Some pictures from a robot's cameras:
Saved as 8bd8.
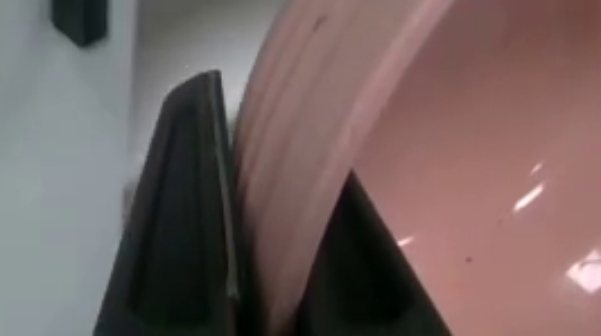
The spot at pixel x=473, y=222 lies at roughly 6.8 inches from the camera.
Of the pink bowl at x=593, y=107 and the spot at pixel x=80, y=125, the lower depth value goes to the pink bowl at x=593, y=107.
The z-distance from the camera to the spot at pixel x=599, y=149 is 6.8 inches.
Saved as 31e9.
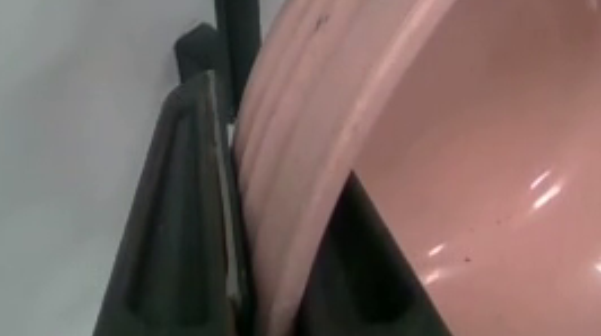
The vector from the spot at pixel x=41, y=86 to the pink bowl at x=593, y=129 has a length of 4.9 inches.
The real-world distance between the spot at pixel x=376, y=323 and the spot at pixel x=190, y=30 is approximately 5.4 inches.
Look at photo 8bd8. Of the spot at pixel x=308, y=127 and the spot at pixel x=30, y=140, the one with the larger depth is the spot at pixel x=30, y=140.
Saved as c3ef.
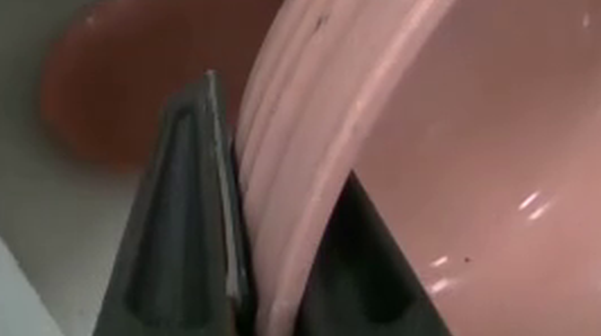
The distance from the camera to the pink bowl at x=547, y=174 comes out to 6.8 inches.
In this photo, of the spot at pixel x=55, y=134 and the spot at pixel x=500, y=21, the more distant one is the spot at pixel x=55, y=134.
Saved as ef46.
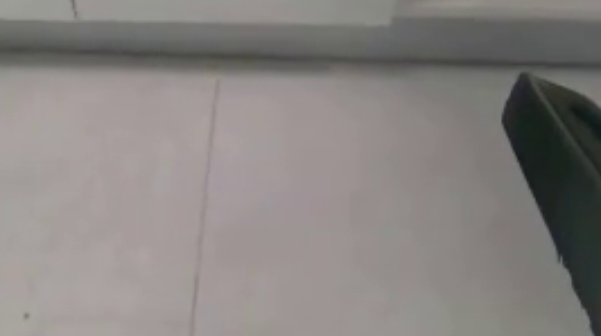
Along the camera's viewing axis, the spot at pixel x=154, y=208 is 35.3 inches out.
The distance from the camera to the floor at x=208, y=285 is 33.0 inches.
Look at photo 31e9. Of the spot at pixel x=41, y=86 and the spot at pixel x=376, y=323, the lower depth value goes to the spot at pixel x=376, y=323.
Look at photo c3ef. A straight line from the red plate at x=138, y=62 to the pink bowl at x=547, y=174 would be 13.6 inches long.
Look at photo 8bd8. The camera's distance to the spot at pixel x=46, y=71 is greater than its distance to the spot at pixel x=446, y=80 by 6.5 inches.
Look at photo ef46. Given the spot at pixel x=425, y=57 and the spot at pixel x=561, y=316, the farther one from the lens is the spot at pixel x=425, y=57.
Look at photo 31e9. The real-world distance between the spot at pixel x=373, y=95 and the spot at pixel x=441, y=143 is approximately 3.4 inches.
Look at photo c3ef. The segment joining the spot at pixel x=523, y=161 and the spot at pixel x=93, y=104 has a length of 12.9 inches.
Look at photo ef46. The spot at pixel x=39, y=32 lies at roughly 39.8 inches from the camera.
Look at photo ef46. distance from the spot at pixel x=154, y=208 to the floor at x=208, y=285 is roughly 4.9 inches
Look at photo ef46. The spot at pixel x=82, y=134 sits 37.7 inches from the camera.
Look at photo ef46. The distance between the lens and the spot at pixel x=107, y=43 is 40.8 inches.
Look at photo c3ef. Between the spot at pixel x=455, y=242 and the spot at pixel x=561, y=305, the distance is 1.0 inches.
